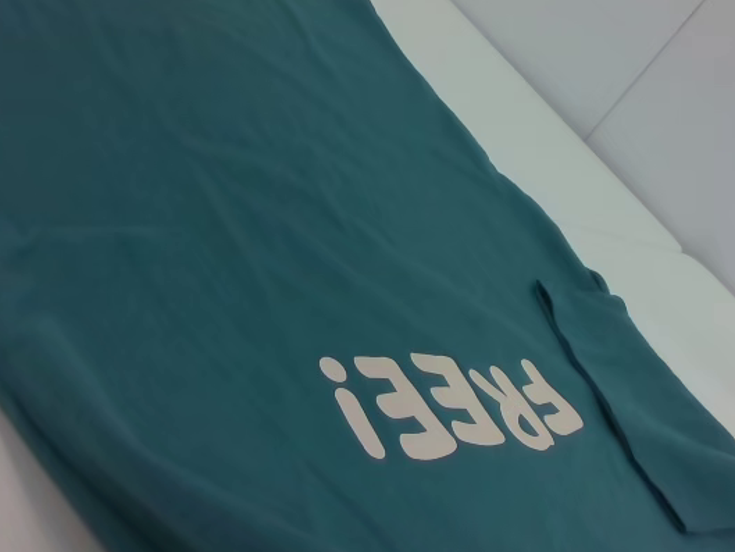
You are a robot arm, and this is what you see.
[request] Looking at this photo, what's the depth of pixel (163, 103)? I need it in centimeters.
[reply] 43.5cm
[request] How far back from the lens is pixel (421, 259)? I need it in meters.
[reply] 0.481m
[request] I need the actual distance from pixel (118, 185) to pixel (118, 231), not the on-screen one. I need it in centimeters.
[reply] 3.2cm
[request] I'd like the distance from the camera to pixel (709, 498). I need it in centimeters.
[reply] 46.5cm
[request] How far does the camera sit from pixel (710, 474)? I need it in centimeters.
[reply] 47.9cm
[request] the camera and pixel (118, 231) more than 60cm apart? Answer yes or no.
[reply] No
